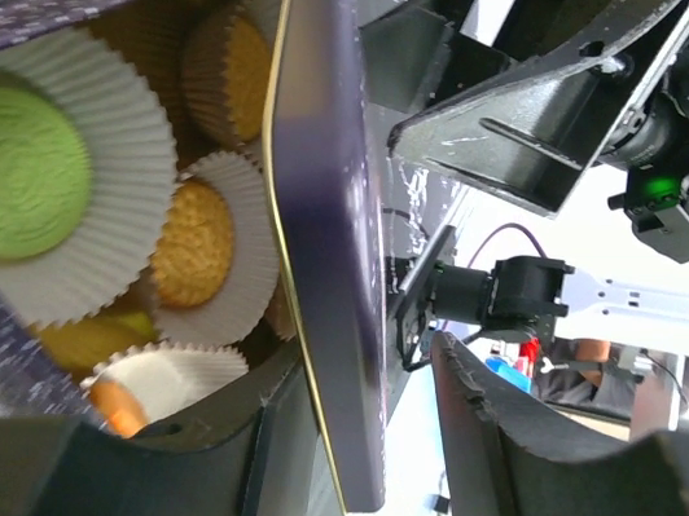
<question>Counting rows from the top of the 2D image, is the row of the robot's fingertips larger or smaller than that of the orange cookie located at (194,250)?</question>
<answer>Larger</answer>
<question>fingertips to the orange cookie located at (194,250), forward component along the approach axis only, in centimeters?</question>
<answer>Roughly 5.1 cm</answer>
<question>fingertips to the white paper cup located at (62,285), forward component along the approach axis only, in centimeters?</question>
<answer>Roughly 1.8 cm</answer>
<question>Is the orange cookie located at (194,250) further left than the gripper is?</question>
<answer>Yes</answer>
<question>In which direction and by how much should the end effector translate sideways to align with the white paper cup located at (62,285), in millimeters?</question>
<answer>102 mm to the left</answer>
